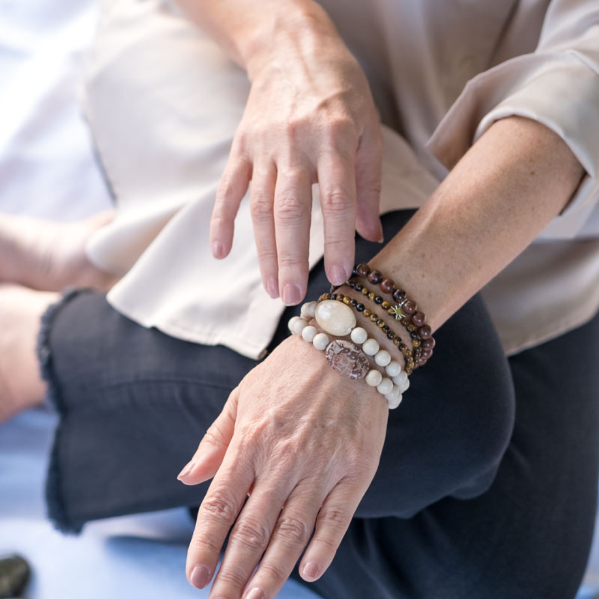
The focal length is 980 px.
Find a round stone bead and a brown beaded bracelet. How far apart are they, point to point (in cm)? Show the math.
Round stone bead: at (346, 359), depth ≈ 51.4 cm
Brown beaded bracelet: at (399, 310), depth ≈ 53.0 cm
Difference in the image plane ≈ 3.9 cm
Depth difference = 53.0 - 51.4 = 1.6 cm
Total distance = √(difference in the image plane² + depth difference²) = √(3.9² + 1.6²) = 4.2 cm
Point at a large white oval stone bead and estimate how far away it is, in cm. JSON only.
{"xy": [335, 317], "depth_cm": 51.6}
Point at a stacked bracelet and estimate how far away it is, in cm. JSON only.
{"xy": [350, 351], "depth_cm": 51.5}
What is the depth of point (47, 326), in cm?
67.2
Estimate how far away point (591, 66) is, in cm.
58.1
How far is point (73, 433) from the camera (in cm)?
66.0
